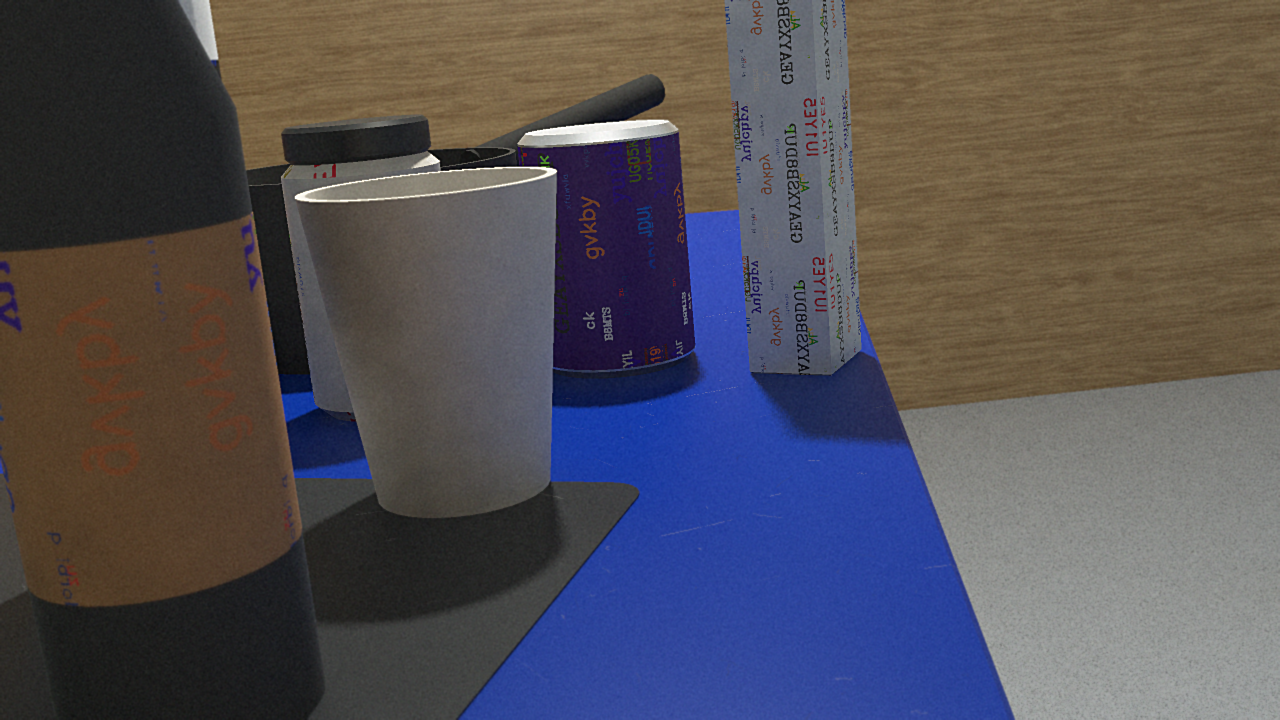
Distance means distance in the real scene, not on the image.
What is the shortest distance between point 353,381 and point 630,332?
18.2 centimetres

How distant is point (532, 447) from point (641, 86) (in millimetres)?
477

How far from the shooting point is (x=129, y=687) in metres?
0.276

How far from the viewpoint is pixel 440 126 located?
2966mm

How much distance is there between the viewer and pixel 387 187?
463 mm

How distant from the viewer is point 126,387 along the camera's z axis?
26.2cm

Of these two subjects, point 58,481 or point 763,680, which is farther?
point 763,680

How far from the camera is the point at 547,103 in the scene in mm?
2975

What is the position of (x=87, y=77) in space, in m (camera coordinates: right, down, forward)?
(-0.107, -0.055, 0.252)

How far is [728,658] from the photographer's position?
0.313 metres

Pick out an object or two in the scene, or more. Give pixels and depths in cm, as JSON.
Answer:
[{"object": "can", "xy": [617, 247], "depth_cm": 57.2}]

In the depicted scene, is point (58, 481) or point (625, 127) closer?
point (58, 481)

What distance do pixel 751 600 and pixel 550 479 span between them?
127 mm

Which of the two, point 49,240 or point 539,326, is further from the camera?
point 539,326

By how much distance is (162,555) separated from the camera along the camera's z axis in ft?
0.888

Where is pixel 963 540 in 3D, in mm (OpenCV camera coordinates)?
(592, 330, 2386)

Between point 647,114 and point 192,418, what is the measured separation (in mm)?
2794

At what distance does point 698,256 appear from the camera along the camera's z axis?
0.902 m
